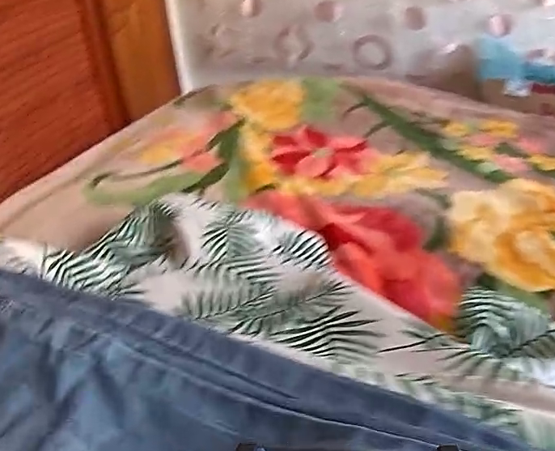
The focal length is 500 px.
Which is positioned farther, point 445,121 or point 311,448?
point 445,121

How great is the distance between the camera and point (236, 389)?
193 millimetres

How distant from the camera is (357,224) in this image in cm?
76.8

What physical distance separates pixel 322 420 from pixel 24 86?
3.495ft

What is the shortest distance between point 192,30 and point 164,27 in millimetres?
129

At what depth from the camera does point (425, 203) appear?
0.803 metres

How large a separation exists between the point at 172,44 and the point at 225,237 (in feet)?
6.056

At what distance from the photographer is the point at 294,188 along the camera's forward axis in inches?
34.61

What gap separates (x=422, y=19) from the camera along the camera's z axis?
1.668 metres

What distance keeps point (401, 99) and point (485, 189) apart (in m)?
0.397

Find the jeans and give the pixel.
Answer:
(93, 414)

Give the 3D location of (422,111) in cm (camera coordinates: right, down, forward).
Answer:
(32.1, -27.2, 109.1)

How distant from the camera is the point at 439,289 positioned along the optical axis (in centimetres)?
62.7

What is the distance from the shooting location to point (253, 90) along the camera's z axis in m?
1.192

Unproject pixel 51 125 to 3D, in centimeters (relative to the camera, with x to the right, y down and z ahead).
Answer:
(-52.5, -25.2, 106.3)

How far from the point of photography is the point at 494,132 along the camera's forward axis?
3.282 ft

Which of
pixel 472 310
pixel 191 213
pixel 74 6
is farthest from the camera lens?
pixel 74 6

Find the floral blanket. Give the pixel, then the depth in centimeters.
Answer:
[554,244], 67.6 centimeters

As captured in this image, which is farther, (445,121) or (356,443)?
(445,121)
